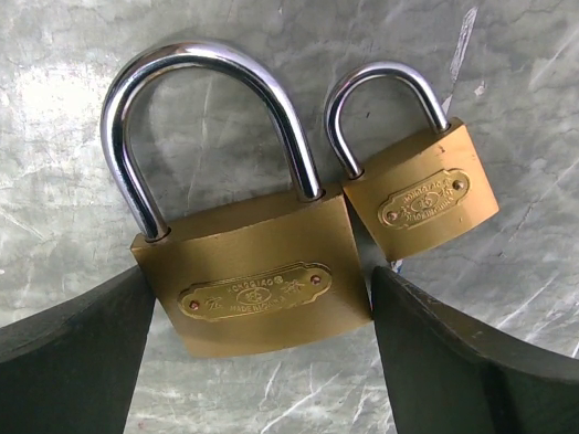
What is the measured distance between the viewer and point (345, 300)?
0.139 meters

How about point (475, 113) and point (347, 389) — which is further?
point (347, 389)

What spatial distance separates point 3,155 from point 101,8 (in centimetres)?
5.5

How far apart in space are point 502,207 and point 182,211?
0.103 meters

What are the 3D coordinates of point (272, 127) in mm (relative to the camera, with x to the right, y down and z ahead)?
(-5, -26, 126)

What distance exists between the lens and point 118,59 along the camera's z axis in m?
0.116

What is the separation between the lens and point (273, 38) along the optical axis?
0.114m

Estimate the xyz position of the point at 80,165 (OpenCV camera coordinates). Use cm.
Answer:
(-6.4, -1.6, 13.1)

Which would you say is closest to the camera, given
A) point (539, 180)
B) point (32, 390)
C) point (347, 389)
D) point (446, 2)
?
point (32, 390)

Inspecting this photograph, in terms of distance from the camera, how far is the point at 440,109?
0.119 m

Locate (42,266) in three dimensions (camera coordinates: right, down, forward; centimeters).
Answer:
(-8.7, 1.8, 15.0)

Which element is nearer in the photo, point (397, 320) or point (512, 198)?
point (397, 320)

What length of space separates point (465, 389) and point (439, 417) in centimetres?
1.6

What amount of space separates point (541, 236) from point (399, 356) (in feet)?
0.231

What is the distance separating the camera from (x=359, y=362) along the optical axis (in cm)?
17.5

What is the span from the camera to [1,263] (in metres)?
0.149

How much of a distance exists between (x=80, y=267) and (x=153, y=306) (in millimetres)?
31

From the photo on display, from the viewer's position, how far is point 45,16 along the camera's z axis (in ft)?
0.361

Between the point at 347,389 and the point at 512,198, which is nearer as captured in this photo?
the point at 512,198

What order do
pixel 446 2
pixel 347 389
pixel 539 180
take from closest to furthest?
1. pixel 446 2
2. pixel 539 180
3. pixel 347 389

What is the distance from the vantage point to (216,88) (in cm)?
12.0

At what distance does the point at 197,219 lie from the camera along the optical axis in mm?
135

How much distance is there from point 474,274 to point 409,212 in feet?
0.151
